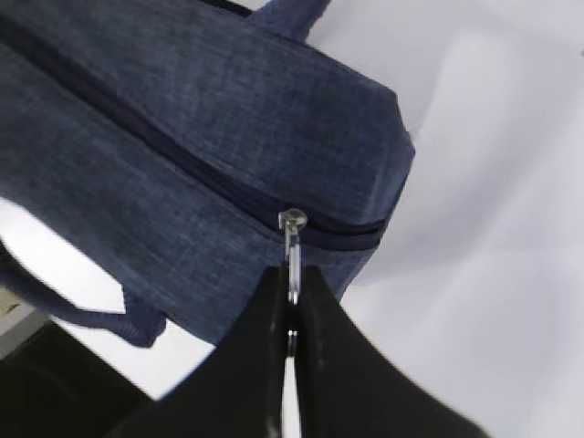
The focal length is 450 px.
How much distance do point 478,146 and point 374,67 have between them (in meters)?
0.10

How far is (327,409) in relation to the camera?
6.1cm

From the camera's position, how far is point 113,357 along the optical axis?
1.160ft

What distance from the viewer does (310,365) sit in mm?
76

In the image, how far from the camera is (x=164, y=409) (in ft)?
0.20

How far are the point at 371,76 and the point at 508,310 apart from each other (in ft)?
0.66

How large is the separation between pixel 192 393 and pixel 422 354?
30.5 cm

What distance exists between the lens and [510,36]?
13.17 inches

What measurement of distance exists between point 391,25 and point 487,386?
278 mm

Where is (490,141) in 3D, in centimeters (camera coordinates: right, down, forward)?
(14.6, -4.5, 33.5)

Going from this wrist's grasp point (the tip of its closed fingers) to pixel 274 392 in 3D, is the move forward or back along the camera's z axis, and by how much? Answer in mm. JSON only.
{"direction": "back", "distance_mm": 53}

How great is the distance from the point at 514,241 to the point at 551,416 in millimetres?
130

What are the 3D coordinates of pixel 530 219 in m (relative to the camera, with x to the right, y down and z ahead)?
(0.174, 0.013, 0.333)

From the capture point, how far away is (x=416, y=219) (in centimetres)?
33.9

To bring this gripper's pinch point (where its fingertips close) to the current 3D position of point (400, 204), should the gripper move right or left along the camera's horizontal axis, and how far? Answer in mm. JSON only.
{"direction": "right", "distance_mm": 82}

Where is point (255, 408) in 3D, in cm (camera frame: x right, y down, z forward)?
(-0.5, 2.8, 6.1)

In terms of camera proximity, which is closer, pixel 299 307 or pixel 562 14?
pixel 299 307

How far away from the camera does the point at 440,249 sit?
0.34 m

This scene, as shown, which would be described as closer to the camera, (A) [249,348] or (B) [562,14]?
(A) [249,348]

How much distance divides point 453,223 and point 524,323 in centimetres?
8.8

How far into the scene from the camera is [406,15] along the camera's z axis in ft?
1.11

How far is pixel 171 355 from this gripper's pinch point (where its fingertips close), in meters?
0.27

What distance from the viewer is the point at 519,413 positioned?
330 mm

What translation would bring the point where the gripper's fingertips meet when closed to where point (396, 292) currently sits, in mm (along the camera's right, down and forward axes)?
(79, 43, 218)

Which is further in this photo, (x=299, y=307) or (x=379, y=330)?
(x=379, y=330)
